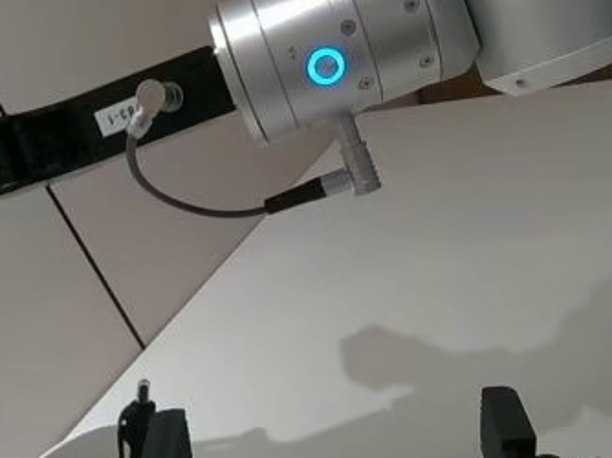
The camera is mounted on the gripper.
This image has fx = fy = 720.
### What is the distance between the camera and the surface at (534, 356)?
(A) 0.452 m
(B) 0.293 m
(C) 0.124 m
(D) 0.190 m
A

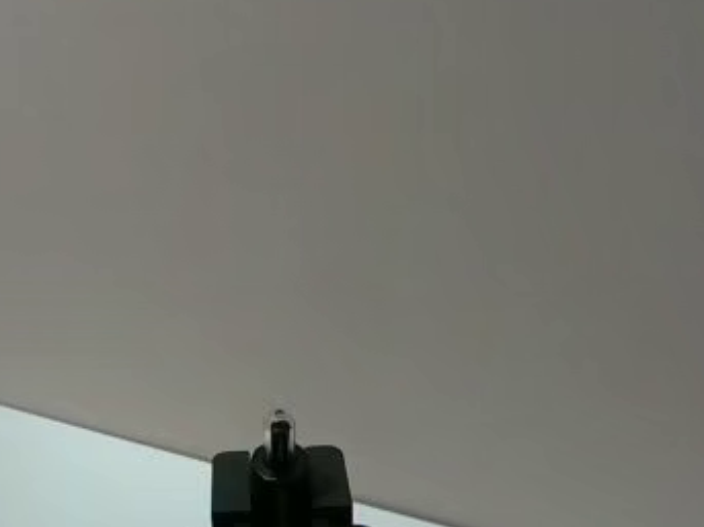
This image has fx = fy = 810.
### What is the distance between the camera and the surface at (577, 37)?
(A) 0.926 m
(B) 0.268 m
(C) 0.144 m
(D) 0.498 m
B

